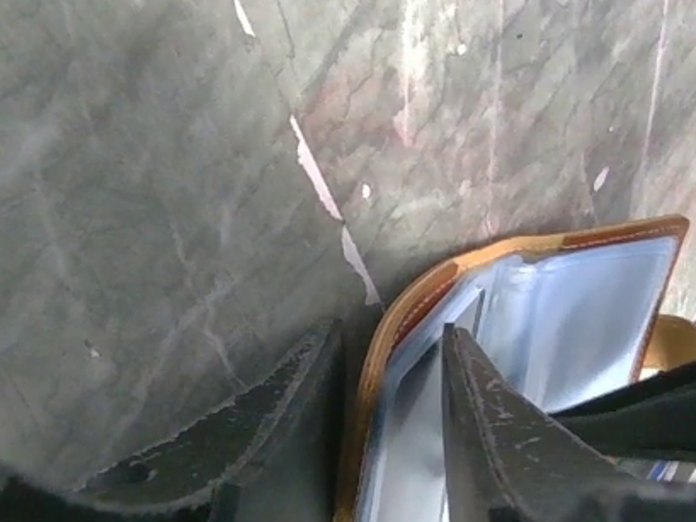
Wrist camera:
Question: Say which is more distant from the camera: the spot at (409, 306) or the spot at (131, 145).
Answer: spot at (409, 306)

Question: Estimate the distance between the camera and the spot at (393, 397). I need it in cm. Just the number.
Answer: 15.7

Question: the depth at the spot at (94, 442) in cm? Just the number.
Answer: 12.7

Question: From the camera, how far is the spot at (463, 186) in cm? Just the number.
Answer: 16.9

